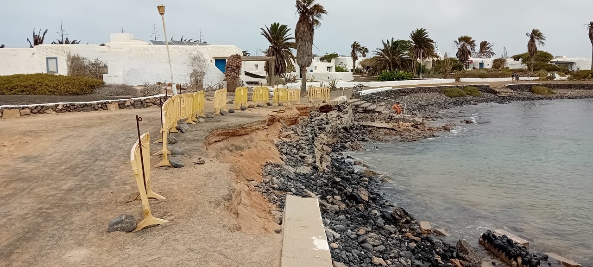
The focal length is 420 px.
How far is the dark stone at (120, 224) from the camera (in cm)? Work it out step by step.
Opposite edges: (108, 223), (137, 223)
Physical size ≈ 34.2 cm
Size in the image = 137 − 108 = 29 px
Depth = focal length × physical size / size in the image = 420 × 34.2 / 29 = 495.3 cm
